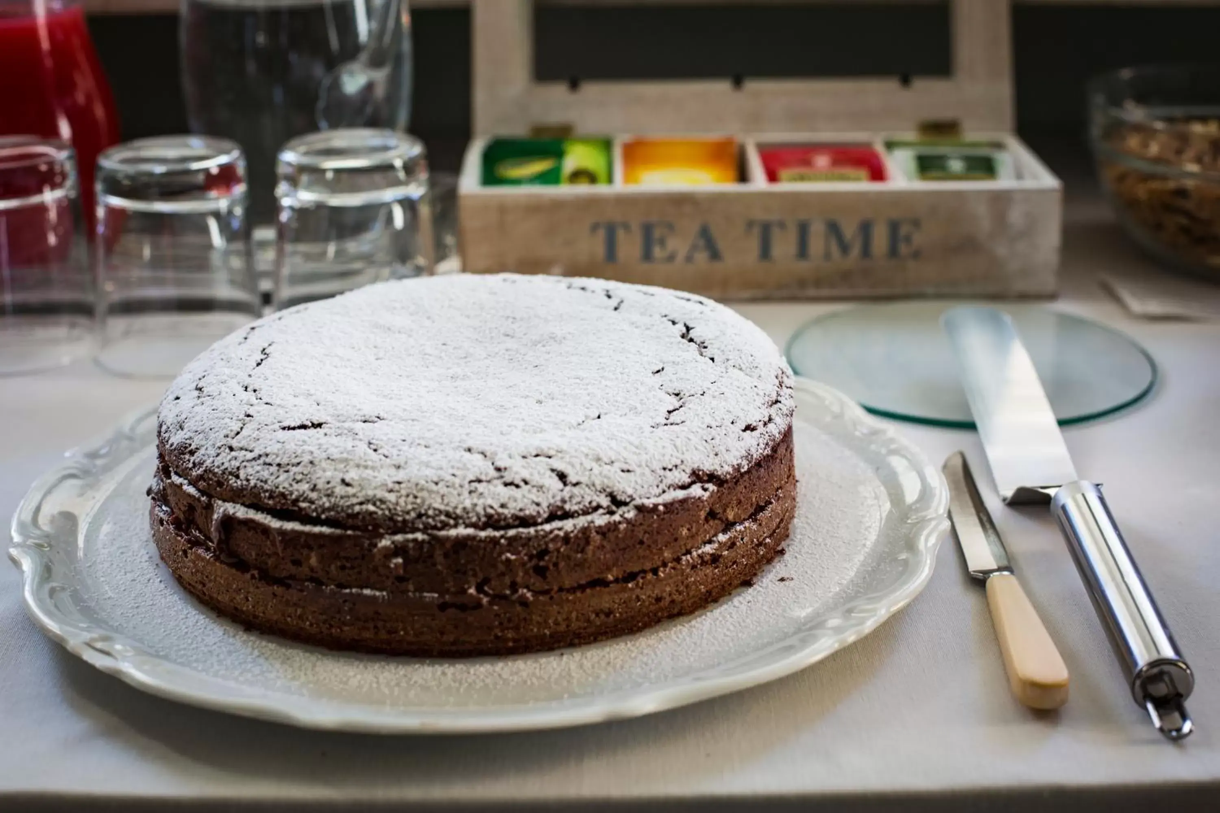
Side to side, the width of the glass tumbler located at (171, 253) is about 7 cm.
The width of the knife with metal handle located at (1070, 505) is 4 cm.
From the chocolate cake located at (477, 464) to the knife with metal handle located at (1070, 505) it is 23 cm.
